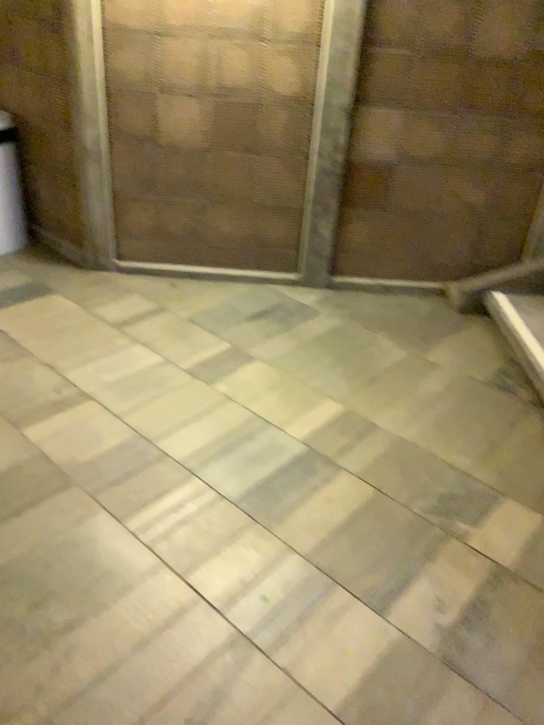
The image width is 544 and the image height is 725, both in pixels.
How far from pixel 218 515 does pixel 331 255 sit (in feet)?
6.03

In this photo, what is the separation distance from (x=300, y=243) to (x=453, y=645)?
2.22 metres

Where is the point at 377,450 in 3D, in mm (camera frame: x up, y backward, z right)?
(-353, -2238, 391)

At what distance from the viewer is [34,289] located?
3191 mm

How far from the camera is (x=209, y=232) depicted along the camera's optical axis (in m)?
3.30

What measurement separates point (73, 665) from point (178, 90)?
2.49 meters

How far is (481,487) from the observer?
2113 millimetres

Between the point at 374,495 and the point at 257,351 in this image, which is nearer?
the point at 374,495

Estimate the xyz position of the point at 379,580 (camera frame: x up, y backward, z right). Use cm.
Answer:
(-65, -174, 31)

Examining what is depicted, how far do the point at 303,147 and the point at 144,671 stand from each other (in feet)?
7.99

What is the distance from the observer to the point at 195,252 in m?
3.36

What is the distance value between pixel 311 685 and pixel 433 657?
329 mm

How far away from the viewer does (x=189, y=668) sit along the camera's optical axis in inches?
58.0

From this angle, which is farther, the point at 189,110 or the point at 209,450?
the point at 189,110

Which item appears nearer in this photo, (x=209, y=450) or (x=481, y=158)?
(x=209, y=450)

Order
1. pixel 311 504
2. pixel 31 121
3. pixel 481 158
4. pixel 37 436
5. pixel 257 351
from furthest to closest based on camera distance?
pixel 31 121 > pixel 481 158 > pixel 257 351 > pixel 37 436 > pixel 311 504

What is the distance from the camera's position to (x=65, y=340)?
275 cm

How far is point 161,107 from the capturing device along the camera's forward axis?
9.69ft

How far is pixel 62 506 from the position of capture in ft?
6.21

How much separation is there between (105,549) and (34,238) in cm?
246

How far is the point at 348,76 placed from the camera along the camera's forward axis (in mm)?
2852

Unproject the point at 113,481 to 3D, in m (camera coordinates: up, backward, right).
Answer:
(-0.42, -2.00, -0.52)

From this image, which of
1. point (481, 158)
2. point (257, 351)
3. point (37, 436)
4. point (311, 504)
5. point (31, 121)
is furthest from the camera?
point (31, 121)
